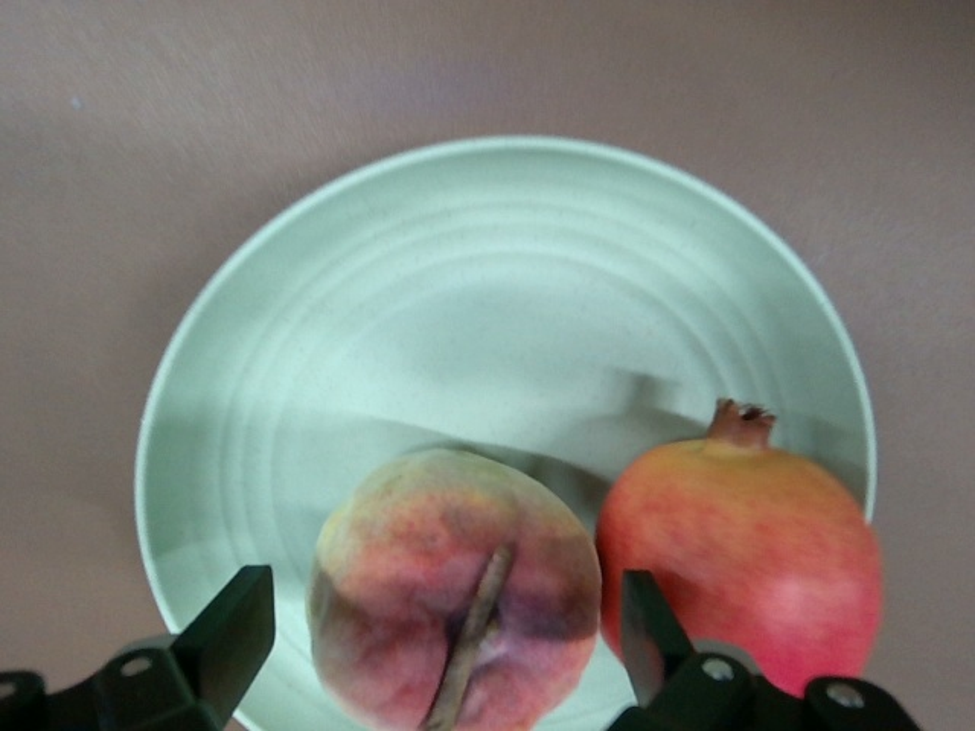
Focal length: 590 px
What forward distance along the approach axis separates the fingertips from the pale green plate at (456, 259)? Give it in mm.
=> 28
Determine the lateral and vertical displacement of the end effector required to align it with the red-yellow pomegranate at (747, 555) in the end effector's frame. Give it in mm. Count right and up as positive.
=> +74, +16
Fingertips to the peach at (453, 609): how far? Give it in mm.
=> 24
To get the tool pointing straight at the pale green plate at (456, 259), which way do I go and by how much? Give it in mm. Count right and up as positive.
=> +0, +90
